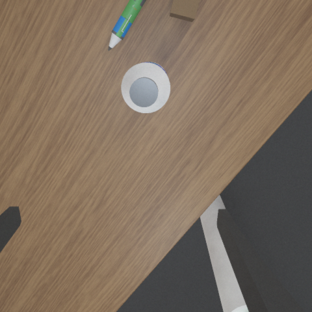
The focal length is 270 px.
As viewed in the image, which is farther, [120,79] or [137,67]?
[120,79]

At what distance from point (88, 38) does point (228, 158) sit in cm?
28.3

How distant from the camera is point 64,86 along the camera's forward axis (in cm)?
40.4

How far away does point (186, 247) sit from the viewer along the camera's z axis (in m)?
1.12

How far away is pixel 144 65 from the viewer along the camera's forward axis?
0.993 feet

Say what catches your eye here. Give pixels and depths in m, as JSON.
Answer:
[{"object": "cube", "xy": [184, 9], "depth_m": 0.338}, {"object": "marker", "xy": [125, 21], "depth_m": 0.357}, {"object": "bottle", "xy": [146, 87], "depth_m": 0.277}]

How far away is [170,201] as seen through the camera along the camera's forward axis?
1.542 ft

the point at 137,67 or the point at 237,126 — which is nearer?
the point at 137,67

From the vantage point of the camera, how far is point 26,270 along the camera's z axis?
0.53 metres

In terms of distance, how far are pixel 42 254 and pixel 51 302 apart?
124 millimetres

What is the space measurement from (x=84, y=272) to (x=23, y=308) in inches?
6.75

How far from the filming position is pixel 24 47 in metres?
0.39

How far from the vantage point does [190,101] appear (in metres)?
0.41

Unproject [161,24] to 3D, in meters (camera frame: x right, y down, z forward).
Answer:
(0.008, -0.183, 0.374)

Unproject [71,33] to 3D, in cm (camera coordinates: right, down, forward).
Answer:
(-12.1, -17.4, 37.9)

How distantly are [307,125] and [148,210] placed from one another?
0.68 m

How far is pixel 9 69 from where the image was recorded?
0.40 metres
